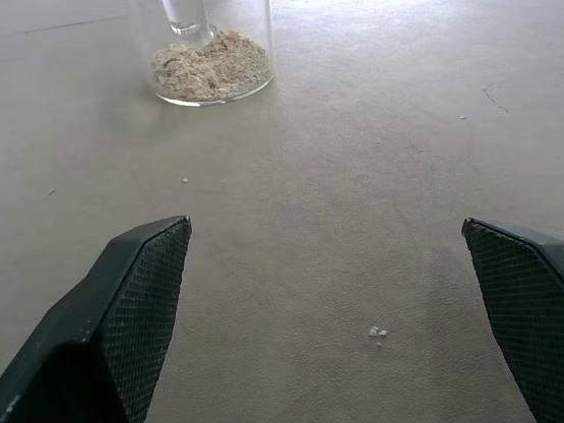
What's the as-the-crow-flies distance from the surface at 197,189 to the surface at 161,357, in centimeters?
Close to 7.7 cm.
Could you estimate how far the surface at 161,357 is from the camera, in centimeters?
The surface at 161,357 sits about 8.1 cm away.
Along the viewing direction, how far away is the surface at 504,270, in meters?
Maybe 0.083 m.
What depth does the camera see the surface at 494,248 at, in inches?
The surface at 494,248 sits about 3.5 in away.
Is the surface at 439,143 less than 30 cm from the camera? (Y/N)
Y.
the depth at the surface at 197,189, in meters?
It's roughly 0.149 m from the lens.
